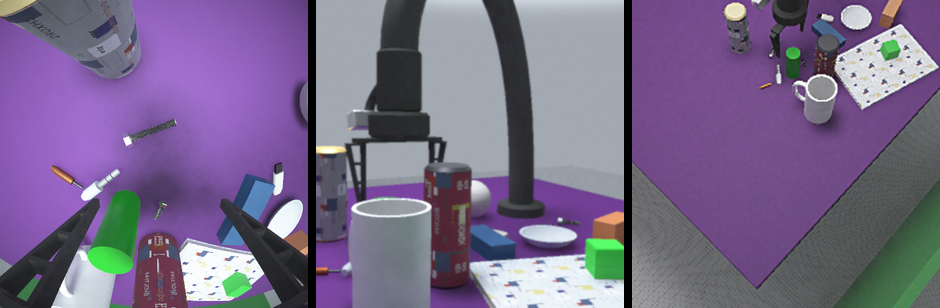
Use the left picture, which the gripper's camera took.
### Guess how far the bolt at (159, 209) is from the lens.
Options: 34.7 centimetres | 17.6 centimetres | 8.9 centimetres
17.6 centimetres

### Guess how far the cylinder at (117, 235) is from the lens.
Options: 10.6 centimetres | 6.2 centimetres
10.6 centimetres

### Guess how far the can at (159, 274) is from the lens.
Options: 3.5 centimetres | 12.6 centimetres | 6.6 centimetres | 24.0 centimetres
12.6 centimetres

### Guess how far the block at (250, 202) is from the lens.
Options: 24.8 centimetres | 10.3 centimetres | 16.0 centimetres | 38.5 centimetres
16.0 centimetres

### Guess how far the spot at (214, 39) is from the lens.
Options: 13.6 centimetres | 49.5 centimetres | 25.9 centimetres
13.6 centimetres

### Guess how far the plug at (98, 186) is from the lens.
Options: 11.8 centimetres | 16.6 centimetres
16.6 centimetres

